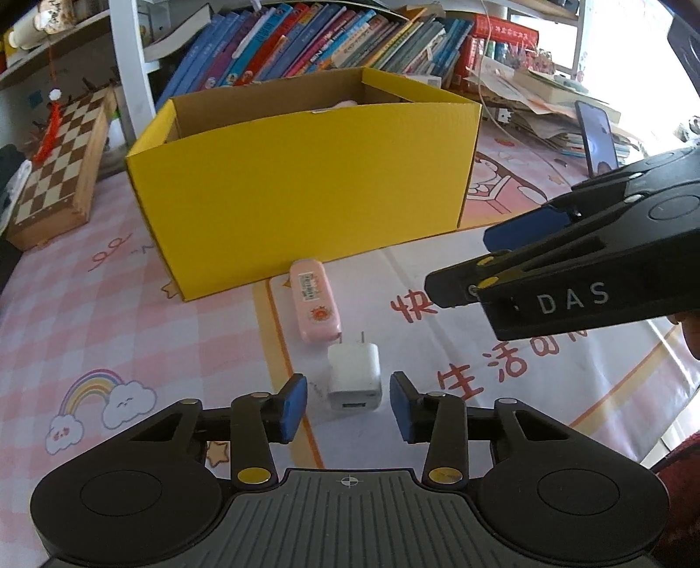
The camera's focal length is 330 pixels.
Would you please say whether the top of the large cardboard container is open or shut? Its top is open.
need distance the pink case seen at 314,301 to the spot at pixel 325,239 5.7 centimeters
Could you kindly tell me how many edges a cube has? A cube has twelve edges.
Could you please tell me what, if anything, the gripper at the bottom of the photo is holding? It doesn't appear to be holding anything, though a small white object sits between its open jaws in the view.
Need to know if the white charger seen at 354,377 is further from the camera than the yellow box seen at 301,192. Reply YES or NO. NO
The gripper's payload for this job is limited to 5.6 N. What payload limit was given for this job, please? 5.6 N
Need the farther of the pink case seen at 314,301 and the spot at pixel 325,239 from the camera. the spot at pixel 325,239
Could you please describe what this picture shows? A black gripper reaches over a table with a pink patterned cover, where there are a white plug adapter, a small pink item and a yellow box, with a row of books behind.
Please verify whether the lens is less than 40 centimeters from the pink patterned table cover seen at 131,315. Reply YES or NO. YES
